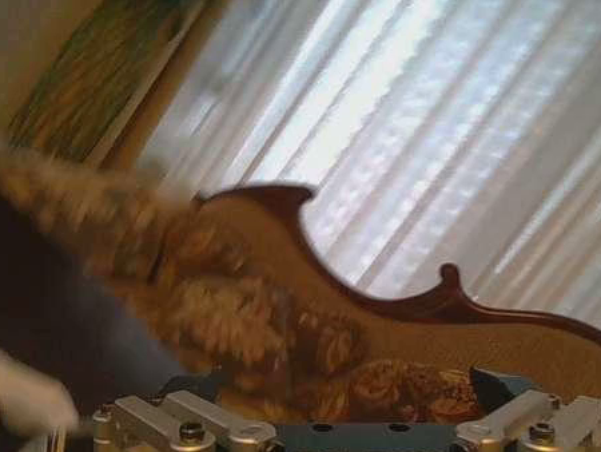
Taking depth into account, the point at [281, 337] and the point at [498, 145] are 1.32 m apart.
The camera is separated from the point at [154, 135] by 2.77 m.
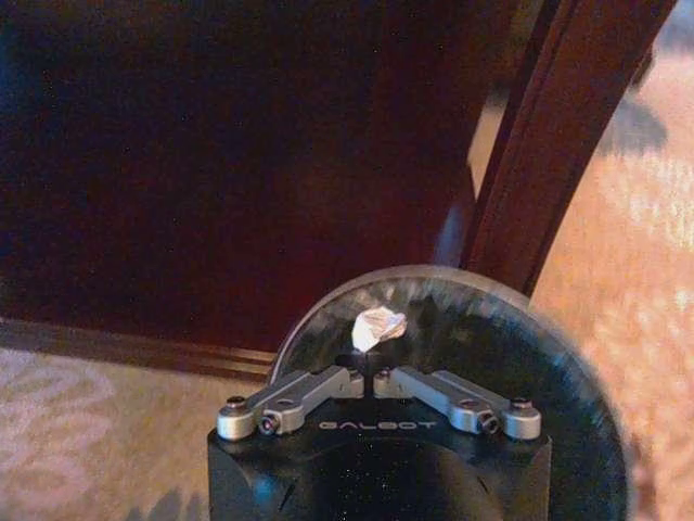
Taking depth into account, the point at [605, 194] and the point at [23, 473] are 1.09 m apart.
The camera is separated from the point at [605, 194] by 0.90 m.
